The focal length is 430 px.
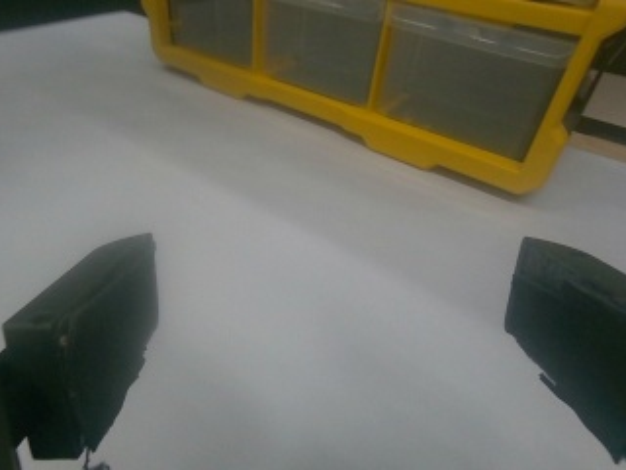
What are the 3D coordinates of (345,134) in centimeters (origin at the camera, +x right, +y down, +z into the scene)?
(2.7, -8.6, 36.6)

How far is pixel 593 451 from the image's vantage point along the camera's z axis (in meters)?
0.17

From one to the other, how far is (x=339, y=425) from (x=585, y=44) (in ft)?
0.78

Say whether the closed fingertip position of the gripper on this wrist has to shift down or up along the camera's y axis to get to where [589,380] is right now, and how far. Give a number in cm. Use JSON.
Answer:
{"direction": "down", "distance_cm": 1.8}

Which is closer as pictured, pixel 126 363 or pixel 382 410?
pixel 126 363

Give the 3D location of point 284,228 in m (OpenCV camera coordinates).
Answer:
(-0.018, -0.004, 0.262)

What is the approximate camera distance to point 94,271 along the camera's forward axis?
0.239 ft

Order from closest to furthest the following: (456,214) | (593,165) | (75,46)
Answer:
(456,214) → (593,165) → (75,46)

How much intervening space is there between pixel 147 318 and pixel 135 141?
279mm

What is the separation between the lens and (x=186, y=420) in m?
0.17

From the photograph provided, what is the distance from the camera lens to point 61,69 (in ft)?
1.40

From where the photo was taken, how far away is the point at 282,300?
0.22m

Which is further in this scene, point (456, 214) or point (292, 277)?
point (456, 214)

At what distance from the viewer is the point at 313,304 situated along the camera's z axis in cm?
21.7

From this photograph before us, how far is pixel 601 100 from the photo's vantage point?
130.7 cm

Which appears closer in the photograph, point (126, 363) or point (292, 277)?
point (126, 363)

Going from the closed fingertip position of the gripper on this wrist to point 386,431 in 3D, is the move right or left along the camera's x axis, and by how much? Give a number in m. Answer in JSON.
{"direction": "right", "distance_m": 0.027}

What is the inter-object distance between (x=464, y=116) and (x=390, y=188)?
7.3 cm

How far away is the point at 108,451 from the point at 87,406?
0.363ft

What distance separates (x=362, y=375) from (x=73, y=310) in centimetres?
14.8

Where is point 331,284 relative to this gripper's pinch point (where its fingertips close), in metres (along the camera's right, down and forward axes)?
(0.007, 0.020, 0.116)

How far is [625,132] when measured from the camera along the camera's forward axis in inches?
46.83

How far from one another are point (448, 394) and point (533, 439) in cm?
3.4

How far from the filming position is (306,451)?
16.1cm

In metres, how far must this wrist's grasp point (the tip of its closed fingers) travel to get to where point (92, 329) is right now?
0.06

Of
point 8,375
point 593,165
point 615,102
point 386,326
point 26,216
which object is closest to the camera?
point 8,375

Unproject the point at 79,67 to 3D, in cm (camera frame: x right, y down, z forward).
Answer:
(-24.8, -17.8, 43.5)
